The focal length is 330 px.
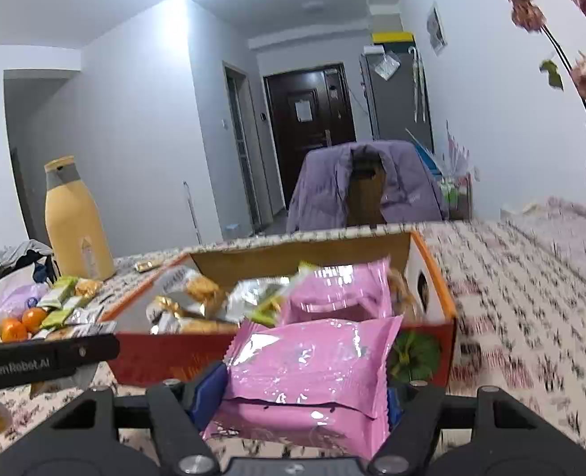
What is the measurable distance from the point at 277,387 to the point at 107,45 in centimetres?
374.3

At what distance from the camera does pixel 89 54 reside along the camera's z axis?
2.636m

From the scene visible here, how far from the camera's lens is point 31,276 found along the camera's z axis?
1.834 feet

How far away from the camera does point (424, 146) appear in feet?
9.222

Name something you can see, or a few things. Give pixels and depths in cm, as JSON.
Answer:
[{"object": "pink snack packet", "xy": [313, 373], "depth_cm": 11.4}, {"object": "red cardboard box", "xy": [152, 355], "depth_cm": 25.9}]

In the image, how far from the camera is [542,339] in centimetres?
24.6

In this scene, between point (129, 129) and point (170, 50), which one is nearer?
point (170, 50)

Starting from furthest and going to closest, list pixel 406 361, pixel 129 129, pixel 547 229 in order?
pixel 129 129, pixel 547 229, pixel 406 361

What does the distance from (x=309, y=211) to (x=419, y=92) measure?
85.61 inches

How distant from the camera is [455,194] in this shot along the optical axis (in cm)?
181.2

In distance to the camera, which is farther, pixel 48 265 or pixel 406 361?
pixel 48 265

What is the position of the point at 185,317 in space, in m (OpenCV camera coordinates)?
(-0.112, 0.080, 0.324)

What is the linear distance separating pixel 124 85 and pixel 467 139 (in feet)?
9.647

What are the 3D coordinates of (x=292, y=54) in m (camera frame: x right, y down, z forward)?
(-0.011, -2.704, 4.329)

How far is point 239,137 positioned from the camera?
375.6 centimetres

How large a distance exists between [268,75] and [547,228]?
4.728 metres

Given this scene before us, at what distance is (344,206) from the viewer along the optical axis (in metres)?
1.229

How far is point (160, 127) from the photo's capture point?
2.747 m
